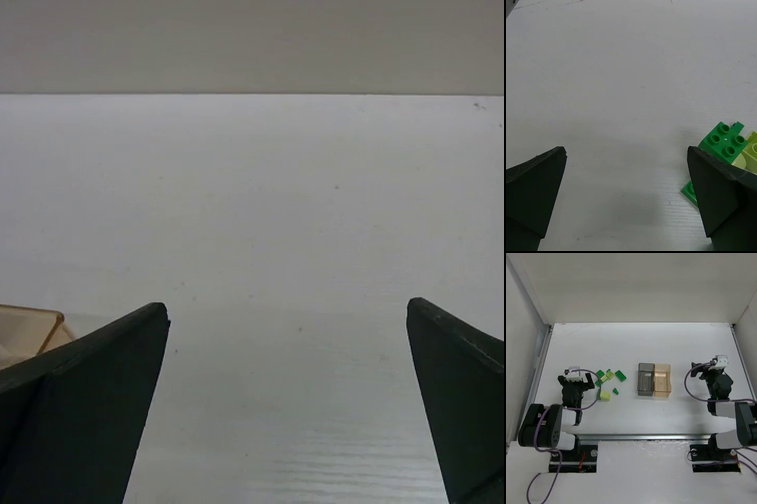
How far past the fingertips, in the pointing direction, is the amber box at pixel (11, 321)? No need to be exact. 7 cm
Please say if the amber box at pixel (11, 321) is on the left or right of the tool. left
